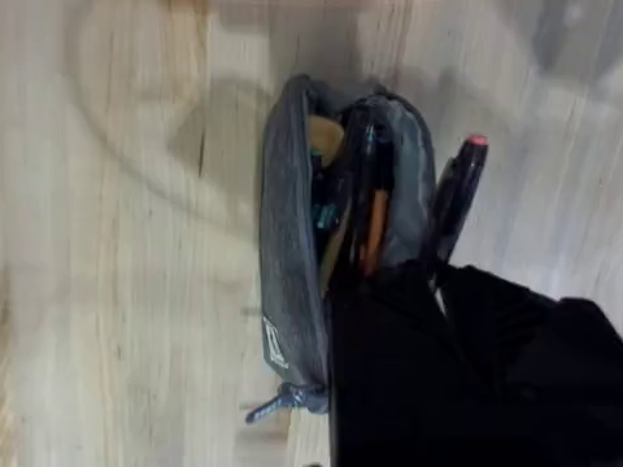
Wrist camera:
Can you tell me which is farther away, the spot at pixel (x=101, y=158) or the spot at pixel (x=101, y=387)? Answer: The spot at pixel (x=101, y=387).
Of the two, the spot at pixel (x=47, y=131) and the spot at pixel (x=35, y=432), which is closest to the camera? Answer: The spot at pixel (x=47, y=131).
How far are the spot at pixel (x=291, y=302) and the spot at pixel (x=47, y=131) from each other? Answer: 20.7 centimetres.
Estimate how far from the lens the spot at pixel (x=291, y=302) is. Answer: 29.7 centimetres.
